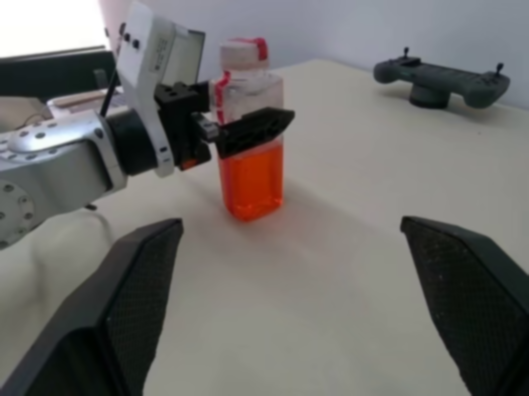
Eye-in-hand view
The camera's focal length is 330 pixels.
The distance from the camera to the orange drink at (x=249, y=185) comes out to 31 centimetres.
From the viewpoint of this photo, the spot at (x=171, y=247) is 9 centimetres away.
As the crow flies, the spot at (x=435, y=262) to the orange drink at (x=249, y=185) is 23 centimetres.
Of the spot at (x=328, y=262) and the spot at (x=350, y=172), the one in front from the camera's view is the spot at (x=328, y=262).
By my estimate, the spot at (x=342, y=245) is 29 centimetres from the camera.
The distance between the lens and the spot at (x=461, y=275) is 7 centimetres.
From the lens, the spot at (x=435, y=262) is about 9 centimetres away.
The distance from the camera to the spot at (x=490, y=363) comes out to 6 centimetres.
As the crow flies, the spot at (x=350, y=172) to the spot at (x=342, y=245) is 13 centimetres.
